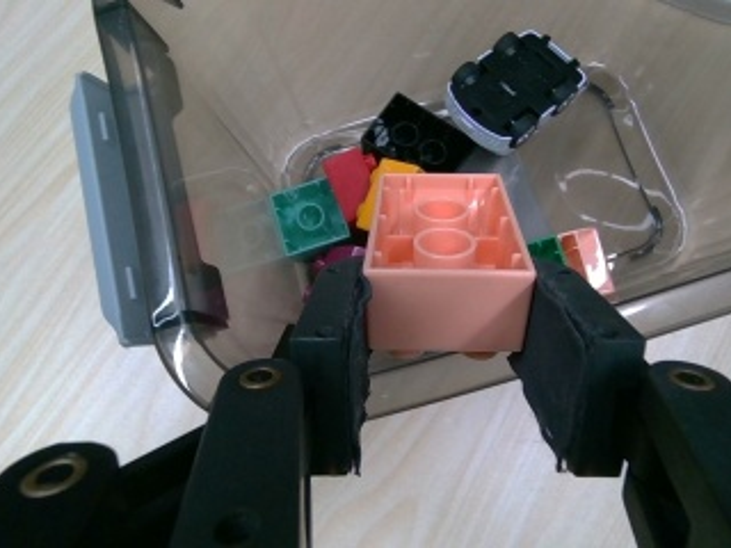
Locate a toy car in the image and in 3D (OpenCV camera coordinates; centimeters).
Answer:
(517,69), at (7.0, -9.4, 22.3)

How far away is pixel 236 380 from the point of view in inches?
2.86

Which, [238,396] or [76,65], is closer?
[238,396]

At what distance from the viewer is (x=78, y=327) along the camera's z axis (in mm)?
263

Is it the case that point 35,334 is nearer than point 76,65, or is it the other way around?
point 35,334

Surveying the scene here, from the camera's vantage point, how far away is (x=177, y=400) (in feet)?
0.822

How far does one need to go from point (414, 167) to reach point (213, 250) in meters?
0.112

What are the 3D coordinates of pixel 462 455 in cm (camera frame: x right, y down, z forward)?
(4.6, 8.6, 23.2)

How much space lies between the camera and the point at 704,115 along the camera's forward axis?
0.843 feet

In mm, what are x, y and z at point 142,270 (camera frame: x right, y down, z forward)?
(-56, -1, 130)

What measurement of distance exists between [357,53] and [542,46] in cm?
10.5

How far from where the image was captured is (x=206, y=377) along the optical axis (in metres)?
0.121

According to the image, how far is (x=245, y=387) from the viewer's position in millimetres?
71

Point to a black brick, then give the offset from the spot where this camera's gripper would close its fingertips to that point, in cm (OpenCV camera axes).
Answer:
[416, 135], offset (0.7, -7.4, 12.6)

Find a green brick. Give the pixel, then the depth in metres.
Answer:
(309, 218), 0.240 metres

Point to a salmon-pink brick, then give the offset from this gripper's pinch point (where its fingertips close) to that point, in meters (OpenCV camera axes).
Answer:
[444, 268], offset (-0.003, -0.009, -0.018)

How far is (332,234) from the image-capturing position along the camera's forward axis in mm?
235

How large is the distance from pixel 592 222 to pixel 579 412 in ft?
0.659

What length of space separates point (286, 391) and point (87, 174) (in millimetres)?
124

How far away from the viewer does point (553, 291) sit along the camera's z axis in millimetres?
85
